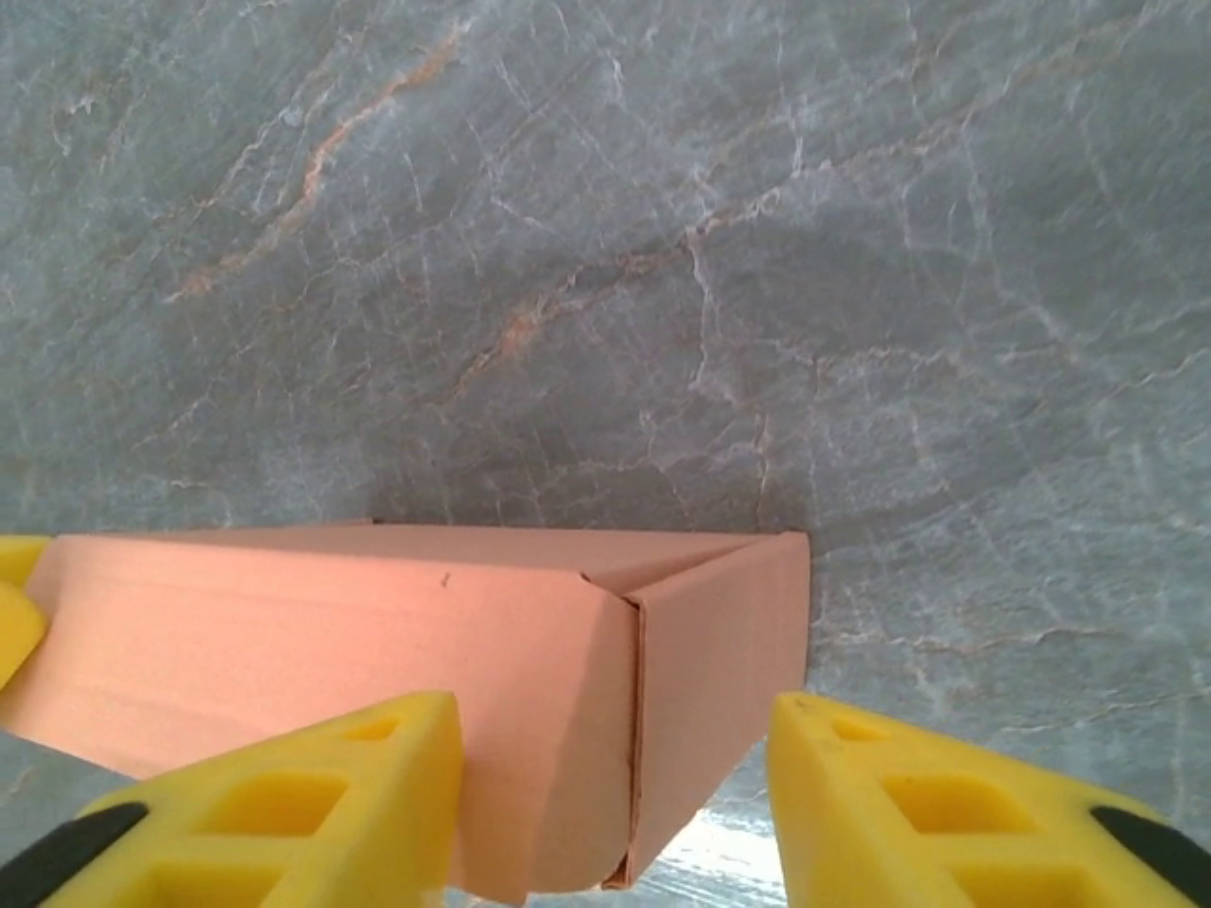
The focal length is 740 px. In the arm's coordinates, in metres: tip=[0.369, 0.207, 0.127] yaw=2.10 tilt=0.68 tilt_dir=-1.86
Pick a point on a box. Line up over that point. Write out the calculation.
Box: pixel (339, 653)
Where the gripper would land: (657, 699)
Offset right in the image ≈ -0.050 m
Offset up in the image ≈ 0.004 m
Image right, in the arm's axes = (cos(yaw), sin(yaw)) = (cos(2.10), sin(2.10)) = (-0.505, 0.863)
Image up, in the arm's axes = (-sin(yaw), cos(yaw)) = (-0.863, -0.505)
Move = offset right · image right + offset up · image up = -0.050 · (-0.505, 0.863) + 0.004 · (-0.863, -0.505) = (0.022, -0.045) m
Goal = tip + move = (0.369, 0.207) + (0.022, -0.045) = (0.391, 0.162) m
Distance to move = √(0.022² + (-0.045)²) = 0.050 m
Lined up already (within 0.02 m)? 0.050 ≥ 0.02, so no
